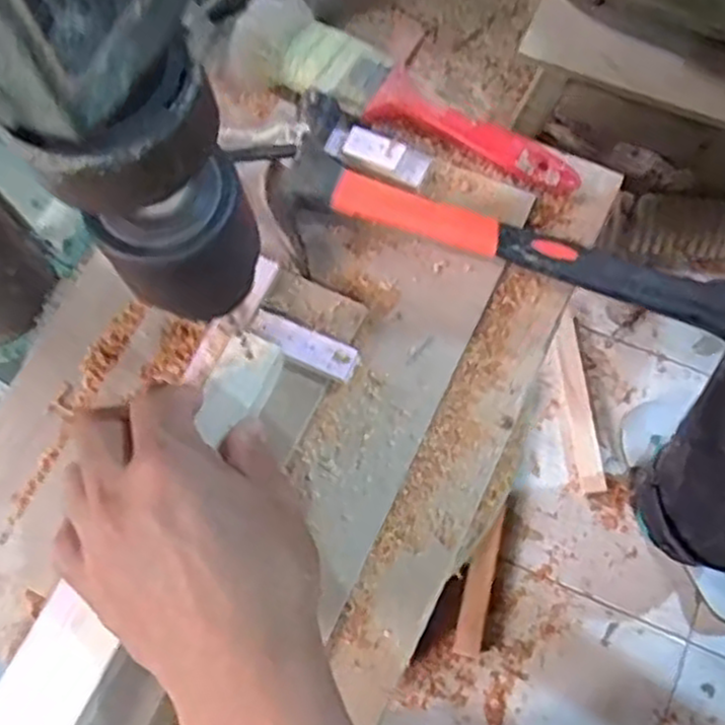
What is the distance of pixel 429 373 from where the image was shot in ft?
1.297

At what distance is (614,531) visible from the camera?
826 millimetres

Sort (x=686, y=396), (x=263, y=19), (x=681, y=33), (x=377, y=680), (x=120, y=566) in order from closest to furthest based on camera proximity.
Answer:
(x=120, y=566), (x=377, y=680), (x=263, y=19), (x=681, y=33), (x=686, y=396)

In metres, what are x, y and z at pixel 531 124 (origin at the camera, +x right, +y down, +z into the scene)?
(0.215, -0.302, 0.979)

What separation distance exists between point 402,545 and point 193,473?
121 mm

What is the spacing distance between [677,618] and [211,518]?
2.201ft

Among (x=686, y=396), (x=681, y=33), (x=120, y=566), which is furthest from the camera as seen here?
(x=686, y=396)

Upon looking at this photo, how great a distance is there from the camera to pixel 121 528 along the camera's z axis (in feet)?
0.975

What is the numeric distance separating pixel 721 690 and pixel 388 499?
1.941ft

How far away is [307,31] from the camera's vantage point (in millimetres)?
460

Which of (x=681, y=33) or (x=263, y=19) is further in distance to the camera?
(x=681, y=33)

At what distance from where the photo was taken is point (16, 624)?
1.208ft

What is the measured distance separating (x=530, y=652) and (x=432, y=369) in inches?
20.32

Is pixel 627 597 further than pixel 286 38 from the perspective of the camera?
Yes

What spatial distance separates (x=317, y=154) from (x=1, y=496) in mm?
240

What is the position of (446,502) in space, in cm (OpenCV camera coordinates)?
(4.2, 6.9, 37.7)

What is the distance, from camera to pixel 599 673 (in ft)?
2.562

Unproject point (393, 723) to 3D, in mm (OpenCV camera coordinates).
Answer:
(32, 373, 779)

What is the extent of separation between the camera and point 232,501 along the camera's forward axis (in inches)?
11.78

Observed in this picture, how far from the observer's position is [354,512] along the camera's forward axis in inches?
14.66

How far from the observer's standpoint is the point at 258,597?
11.07 inches

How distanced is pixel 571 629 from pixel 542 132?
62.4 centimetres

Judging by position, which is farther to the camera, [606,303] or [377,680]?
[606,303]
